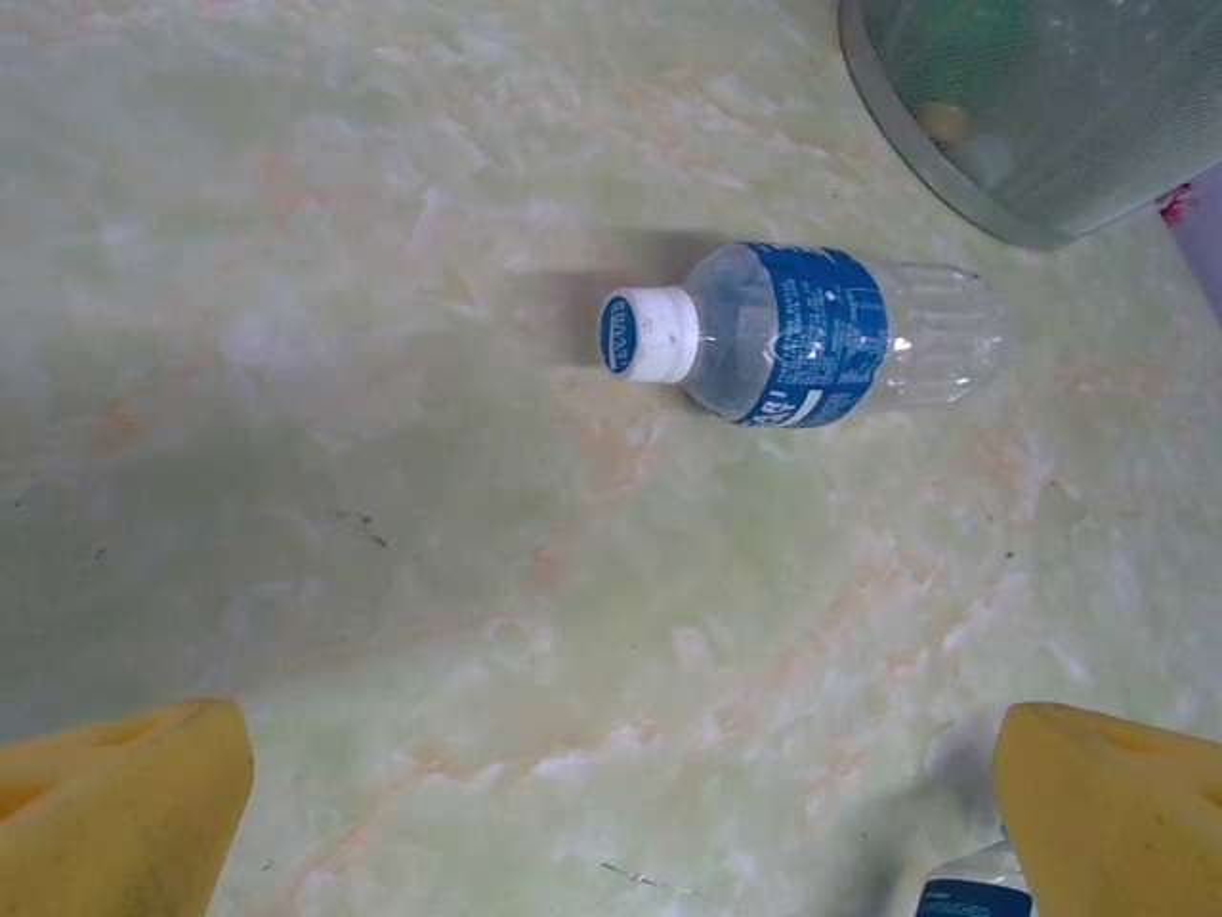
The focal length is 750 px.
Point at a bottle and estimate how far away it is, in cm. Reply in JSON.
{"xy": [783, 335], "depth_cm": 23.4}
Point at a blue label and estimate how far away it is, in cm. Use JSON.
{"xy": [829, 348], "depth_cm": 24.1}
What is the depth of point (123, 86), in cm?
22.6
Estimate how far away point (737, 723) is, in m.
0.24
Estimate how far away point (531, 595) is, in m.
0.23
